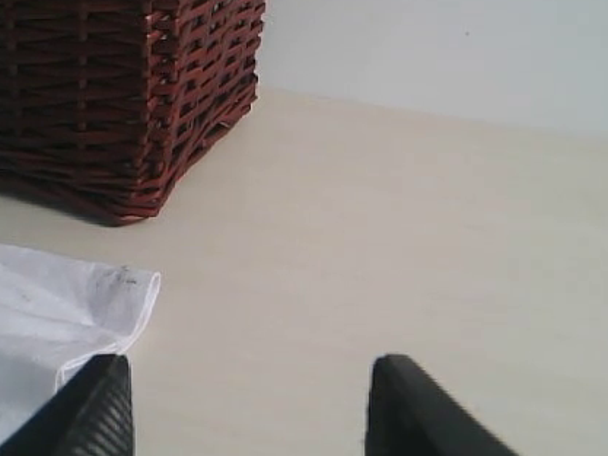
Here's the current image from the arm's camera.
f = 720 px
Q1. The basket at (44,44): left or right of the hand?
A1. left

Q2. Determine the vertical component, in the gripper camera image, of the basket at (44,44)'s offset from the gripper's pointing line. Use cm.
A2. 1.5 cm up

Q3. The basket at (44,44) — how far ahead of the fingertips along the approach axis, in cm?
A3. 31.8 cm

